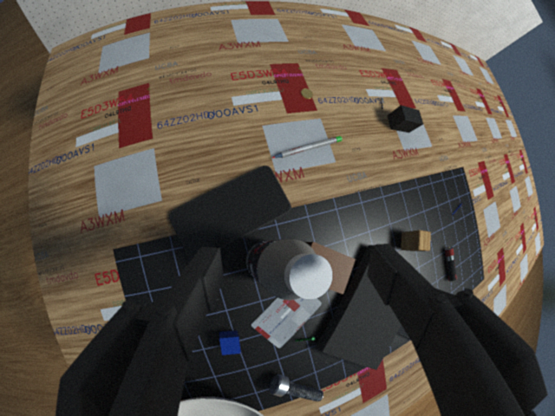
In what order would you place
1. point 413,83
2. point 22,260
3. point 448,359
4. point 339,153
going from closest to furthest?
point 448,359
point 339,153
point 413,83
point 22,260

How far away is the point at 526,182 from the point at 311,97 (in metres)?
0.978

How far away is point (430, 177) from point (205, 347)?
476 mm

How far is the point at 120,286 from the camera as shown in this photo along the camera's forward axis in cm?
24.6

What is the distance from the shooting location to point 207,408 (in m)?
0.238

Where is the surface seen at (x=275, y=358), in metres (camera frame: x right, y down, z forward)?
(-0.003, 0.204, 0.278)

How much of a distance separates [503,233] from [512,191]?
0.194 meters

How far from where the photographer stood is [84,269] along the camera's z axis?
23.5 centimetres

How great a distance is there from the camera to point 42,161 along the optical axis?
0.233 m

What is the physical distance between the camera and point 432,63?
480 mm

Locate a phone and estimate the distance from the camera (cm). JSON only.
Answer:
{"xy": [230, 211], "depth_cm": 28.7}

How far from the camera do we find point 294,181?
322mm

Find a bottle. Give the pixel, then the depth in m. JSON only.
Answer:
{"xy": [298, 271], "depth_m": 0.147}

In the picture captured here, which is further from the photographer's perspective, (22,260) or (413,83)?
(22,260)

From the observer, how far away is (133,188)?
0.269 metres

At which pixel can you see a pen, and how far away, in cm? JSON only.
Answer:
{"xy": [308, 146], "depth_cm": 32.6}

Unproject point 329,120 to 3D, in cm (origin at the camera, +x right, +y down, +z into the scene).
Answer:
(8.3, -14.0, 35.3)

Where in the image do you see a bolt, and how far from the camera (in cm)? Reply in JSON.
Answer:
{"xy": [305, 339], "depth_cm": 28.7}

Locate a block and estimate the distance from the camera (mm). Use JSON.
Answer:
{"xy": [337, 265], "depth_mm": 287}

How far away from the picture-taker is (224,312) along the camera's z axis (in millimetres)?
273

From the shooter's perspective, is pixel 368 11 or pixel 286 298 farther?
pixel 368 11

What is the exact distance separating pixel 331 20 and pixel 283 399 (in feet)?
2.378

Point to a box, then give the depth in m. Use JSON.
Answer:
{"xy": [361, 323], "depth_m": 0.290}
